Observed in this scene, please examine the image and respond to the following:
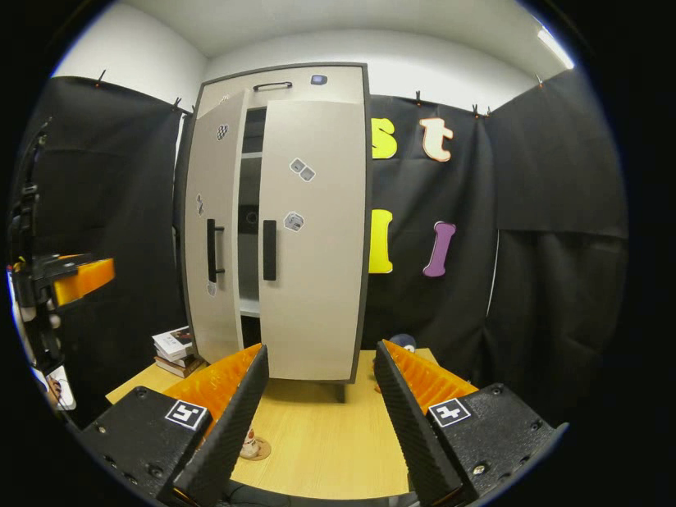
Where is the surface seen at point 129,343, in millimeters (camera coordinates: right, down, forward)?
(-1035, 507, 804)

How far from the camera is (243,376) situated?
0.103 meters

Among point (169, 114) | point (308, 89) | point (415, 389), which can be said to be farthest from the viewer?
point (169, 114)

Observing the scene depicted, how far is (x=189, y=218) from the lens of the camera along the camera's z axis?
586 mm

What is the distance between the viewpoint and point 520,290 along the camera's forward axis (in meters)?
0.918

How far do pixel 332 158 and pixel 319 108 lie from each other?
16.9cm

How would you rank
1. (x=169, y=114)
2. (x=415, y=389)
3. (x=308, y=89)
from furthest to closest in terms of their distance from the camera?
(x=169, y=114) → (x=308, y=89) → (x=415, y=389)

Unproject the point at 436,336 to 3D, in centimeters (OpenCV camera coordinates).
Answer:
(56.3, 51.9, 124.0)

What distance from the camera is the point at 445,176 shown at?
112.1 centimetres

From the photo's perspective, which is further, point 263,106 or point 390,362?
point 263,106

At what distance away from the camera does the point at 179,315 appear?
44.52 inches

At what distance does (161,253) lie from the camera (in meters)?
1.024

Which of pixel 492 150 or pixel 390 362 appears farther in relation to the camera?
pixel 492 150

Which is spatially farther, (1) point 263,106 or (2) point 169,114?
(2) point 169,114

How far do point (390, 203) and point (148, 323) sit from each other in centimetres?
139.4

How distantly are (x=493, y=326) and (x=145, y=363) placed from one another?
1.935 meters

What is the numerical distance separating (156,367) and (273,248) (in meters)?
0.738

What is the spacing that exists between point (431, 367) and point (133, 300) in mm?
1284

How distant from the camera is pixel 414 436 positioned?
65 mm

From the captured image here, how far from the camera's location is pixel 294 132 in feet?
1.697

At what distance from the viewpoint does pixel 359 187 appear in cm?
54.8

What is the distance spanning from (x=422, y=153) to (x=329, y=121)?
2.501ft

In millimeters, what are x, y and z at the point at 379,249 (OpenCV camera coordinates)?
(194, -20, 1157)
